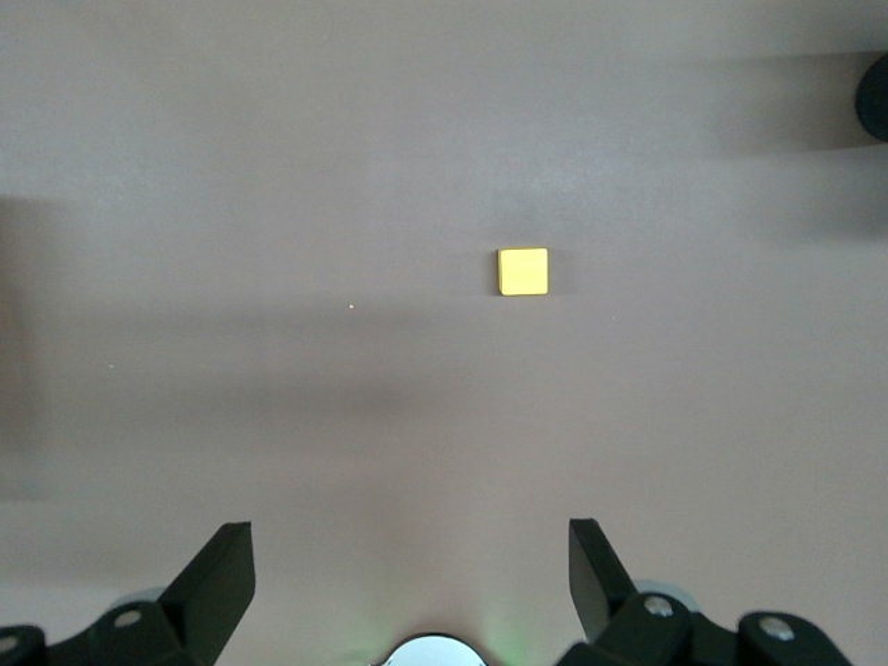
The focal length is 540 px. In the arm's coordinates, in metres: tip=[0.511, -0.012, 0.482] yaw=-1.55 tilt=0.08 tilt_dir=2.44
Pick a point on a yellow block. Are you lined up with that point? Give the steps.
Yellow block: at (522, 272)
Where the gripper would land: (456, 313)
Gap right in the image ≈ 0.073 m
Gap up in the image ≈ 0.049 m
Image right, in the arm's axes = (cos(yaw), sin(yaw)) = (cos(-1.55), sin(-1.55)) = (0.021, -1.000)
Image up, in the arm's axes = (-sin(yaw), cos(yaw)) = (1.000, 0.021)
Move = gap right * image right + gap up * image up = 0.073 * (0.021, -1.000) + 0.049 * (1.000, 0.021) = (0.051, -0.072) m
Goal = tip + move = (0.511, -0.012) + (0.051, -0.072) = (0.562, -0.084) m
Length of the move = sqrt(0.051^2 + (-0.072)^2) = 0.088 m
Lined up (within 0.02 m)? 0.088 >= 0.02, so no
